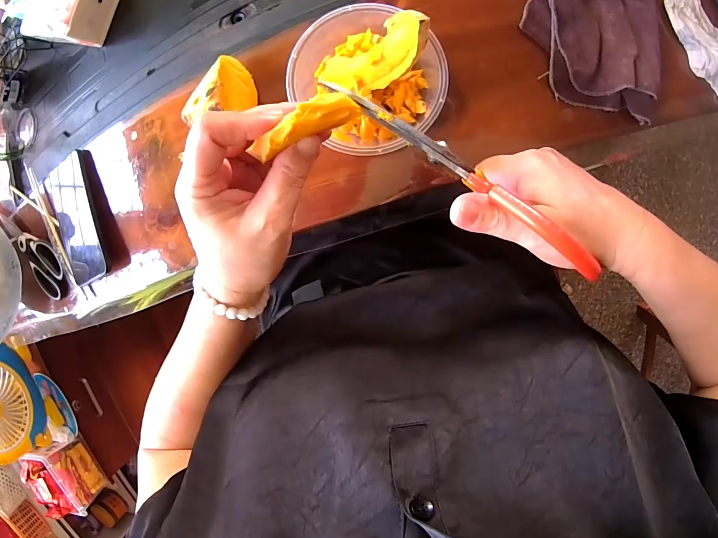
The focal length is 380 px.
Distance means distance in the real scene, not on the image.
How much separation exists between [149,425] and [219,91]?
0.293m

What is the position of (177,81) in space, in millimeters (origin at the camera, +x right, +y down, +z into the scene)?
(-187, -193, 326)

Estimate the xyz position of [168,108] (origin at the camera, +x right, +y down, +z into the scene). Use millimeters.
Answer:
(-194, -165, 329)

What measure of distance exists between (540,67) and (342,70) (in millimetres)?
174

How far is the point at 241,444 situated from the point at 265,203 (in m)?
0.144

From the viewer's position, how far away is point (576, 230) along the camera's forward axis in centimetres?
18.5

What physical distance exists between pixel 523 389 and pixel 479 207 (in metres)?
0.103

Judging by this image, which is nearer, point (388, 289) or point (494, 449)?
point (494, 449)

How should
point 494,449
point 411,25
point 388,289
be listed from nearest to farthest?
point 494,449, point 411,25, point 388,289

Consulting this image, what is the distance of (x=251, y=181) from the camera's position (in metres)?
0.233

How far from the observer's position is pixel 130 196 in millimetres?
581

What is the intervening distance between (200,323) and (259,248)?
0.273 feet

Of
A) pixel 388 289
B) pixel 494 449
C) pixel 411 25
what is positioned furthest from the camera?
pixel 388 289

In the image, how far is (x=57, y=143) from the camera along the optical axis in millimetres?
374

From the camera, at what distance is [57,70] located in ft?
1.147

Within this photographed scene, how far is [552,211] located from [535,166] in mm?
33

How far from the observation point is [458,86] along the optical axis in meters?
0.285

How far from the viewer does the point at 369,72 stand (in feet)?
0.809

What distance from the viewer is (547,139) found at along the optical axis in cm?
28.4

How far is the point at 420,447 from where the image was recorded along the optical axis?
17.5cm

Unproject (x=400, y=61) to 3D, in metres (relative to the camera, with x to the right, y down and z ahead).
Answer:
(0.030, -0.141, 0.231)
